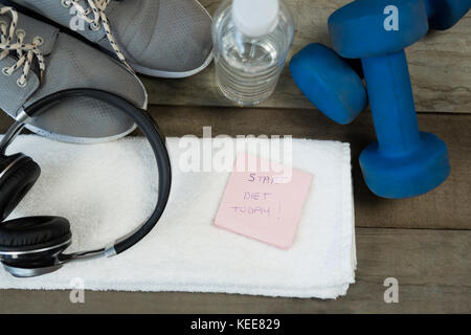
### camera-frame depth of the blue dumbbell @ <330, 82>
roughly 58.0 cm

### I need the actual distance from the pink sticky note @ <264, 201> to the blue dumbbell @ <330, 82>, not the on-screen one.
roughly 12.2 cm

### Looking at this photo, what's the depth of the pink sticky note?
roughly 62.3 cm

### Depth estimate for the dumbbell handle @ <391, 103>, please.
roughly 57.2 cm

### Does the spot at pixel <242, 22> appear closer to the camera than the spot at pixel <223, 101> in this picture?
yes

